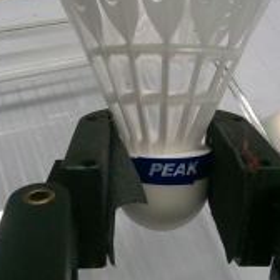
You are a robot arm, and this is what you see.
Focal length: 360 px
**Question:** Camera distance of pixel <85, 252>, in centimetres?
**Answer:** 8.3

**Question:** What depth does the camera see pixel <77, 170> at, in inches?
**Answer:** 3.1

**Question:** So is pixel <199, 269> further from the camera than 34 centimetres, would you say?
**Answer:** no

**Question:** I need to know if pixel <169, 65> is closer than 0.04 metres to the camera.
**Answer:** no

